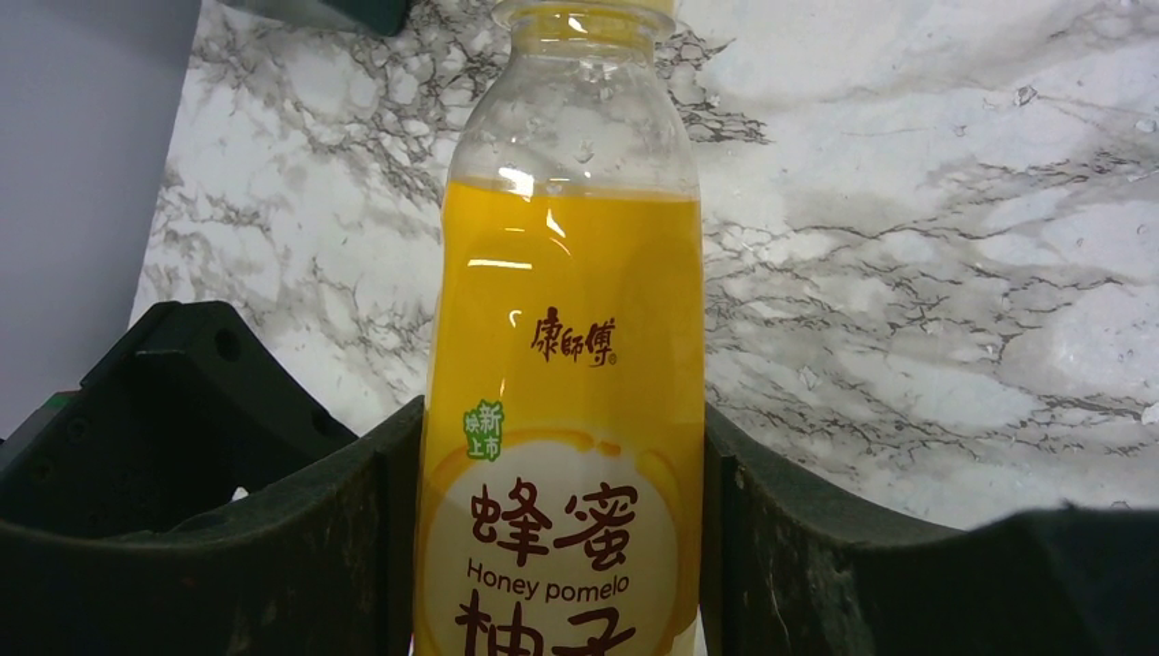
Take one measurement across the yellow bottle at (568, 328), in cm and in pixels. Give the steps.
True size ≈ 4.7 cm
Endpoints: (437, 325), (702, 332)
Size in pixels = √((702 − 437)² + (332 − 325)²) = 265 px
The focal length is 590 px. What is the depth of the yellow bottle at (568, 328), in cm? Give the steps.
Distance = focal length × true size ÷ size in pixels = 590 × 4.7 ÷ 265 = 10.5 cm
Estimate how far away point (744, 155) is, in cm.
29.6
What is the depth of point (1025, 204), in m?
0.239
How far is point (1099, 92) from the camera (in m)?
0.229
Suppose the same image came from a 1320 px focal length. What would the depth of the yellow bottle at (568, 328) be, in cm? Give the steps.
Distance = focal length × true size ÷ size in pixels = 1320 × 4.7 ÷ 265 = 23.4 cm
